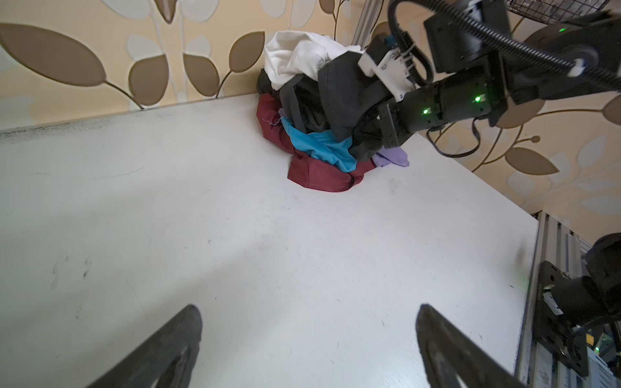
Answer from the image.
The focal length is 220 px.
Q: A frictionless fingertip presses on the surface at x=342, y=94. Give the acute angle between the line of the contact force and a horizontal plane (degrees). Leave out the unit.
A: 34
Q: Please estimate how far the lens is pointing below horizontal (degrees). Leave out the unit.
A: 46
